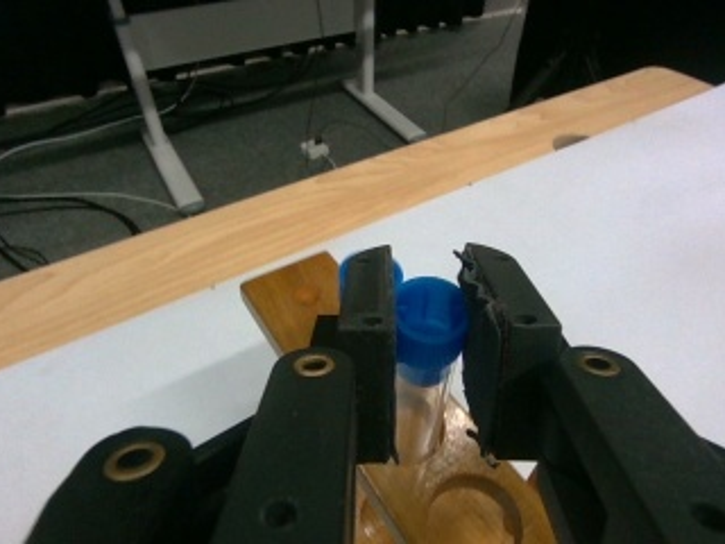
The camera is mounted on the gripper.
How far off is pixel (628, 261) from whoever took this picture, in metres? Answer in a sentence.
The range from the camera to pixel (628, 261) is 0.307 m.
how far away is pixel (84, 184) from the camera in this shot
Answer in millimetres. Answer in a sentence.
Pixel (84, 184) sits 1440 mm from the camera.
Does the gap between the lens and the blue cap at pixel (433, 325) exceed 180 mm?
no
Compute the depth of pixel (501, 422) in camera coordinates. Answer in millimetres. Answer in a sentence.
The distance from the camera to pixel (501, 422) is 78 mm.
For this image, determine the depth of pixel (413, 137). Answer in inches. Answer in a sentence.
Seen from the camera, pixel (413, 137) lies at a depth of 60.9 in.
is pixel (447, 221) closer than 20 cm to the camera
no
